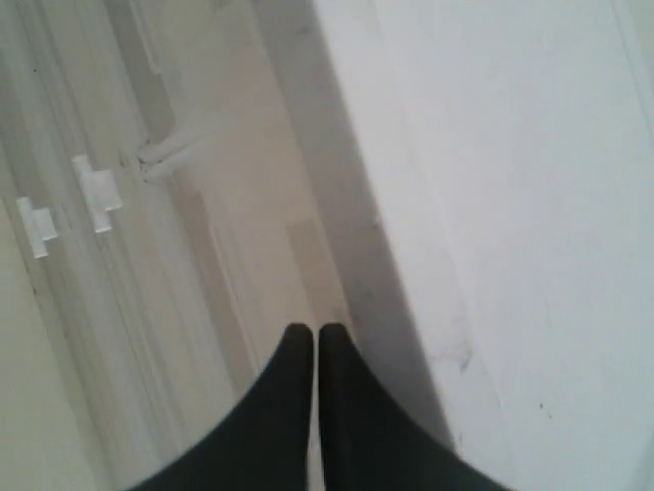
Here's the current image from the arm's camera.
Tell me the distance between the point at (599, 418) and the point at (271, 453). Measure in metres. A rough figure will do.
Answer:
0.13 m
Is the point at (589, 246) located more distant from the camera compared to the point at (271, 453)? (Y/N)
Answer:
Y
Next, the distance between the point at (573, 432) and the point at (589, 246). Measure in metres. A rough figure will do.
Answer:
0.06 m
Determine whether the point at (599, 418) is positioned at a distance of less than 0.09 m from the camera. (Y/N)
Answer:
N
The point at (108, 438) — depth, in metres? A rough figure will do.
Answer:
0.27 m
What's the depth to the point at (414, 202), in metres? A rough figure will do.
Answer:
0.11 m
